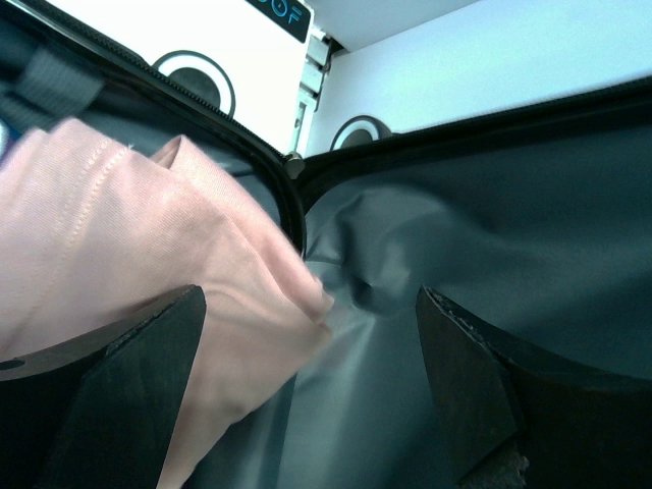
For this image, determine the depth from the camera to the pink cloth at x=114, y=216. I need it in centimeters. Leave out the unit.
12.8

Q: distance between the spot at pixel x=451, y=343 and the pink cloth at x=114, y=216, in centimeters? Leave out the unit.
11.1

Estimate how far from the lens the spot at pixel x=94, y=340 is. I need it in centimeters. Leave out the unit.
9.0

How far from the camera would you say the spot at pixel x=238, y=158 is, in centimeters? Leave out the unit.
20.3

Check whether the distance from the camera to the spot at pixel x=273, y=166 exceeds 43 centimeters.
No.

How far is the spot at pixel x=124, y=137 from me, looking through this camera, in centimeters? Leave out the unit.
18.7

